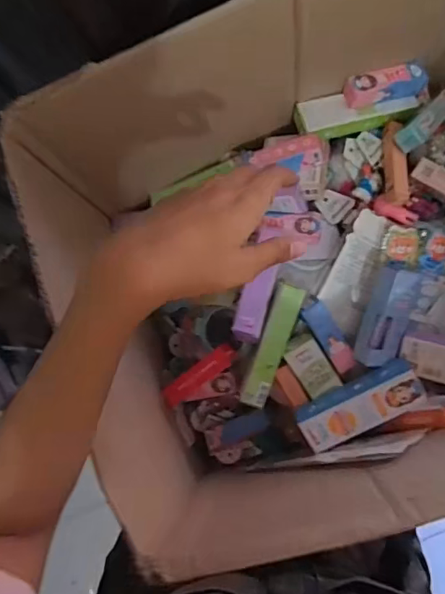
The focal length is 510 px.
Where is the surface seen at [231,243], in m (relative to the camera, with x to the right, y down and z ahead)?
(0.006, -0.027, 0.263)

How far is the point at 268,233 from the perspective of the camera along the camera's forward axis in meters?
0.52

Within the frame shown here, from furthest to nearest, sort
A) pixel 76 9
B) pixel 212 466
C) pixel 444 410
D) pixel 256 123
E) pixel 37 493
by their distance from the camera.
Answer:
pixel 212 466 > pixel 256 123 > pixel 444 410 > pixel 76 9 > pixel 37 493

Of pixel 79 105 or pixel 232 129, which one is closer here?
pixel 79 105

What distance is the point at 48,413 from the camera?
0.908ft

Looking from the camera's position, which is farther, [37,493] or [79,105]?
[79,105]

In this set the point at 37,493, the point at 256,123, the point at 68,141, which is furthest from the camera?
the point at 256,123

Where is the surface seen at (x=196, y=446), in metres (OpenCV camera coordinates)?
(-0.027, 0.175, 0.592)

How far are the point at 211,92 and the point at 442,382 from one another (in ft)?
1.17

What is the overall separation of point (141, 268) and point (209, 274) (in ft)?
0.12

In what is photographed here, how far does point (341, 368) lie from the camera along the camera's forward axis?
1.705 feet

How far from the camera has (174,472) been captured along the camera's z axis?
0.53 meters

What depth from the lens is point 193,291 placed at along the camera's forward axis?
0.25 m

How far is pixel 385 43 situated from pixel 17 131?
1.276 feet

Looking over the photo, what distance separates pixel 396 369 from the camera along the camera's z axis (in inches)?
19.28

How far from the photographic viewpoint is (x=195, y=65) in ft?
1.39

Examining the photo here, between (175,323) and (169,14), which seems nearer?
(169,14)

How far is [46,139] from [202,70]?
141 mm

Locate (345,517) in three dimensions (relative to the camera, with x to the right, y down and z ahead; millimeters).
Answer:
(88, 155, 350)

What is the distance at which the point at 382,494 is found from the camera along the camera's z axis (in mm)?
368

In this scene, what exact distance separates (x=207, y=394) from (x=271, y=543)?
0.801 feet

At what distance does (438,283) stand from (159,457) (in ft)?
1.10

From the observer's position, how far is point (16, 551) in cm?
29.6
